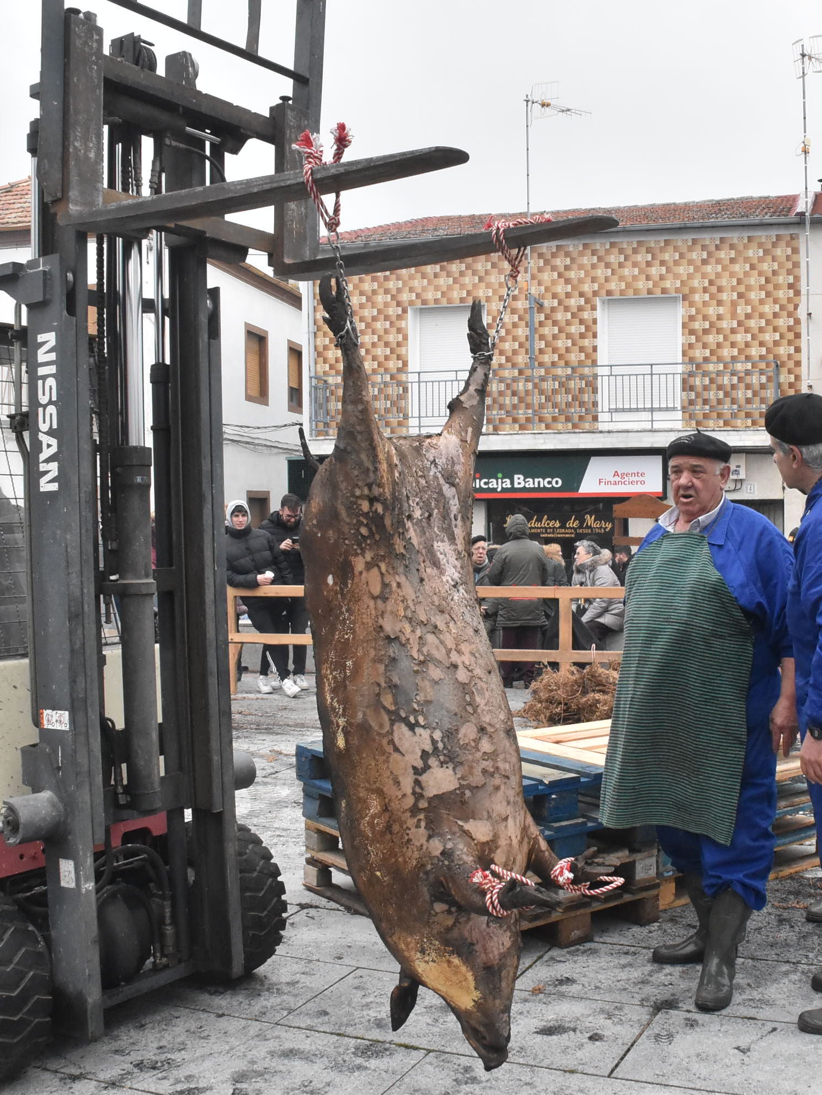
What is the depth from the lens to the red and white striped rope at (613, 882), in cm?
274.8
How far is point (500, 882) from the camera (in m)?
2.62
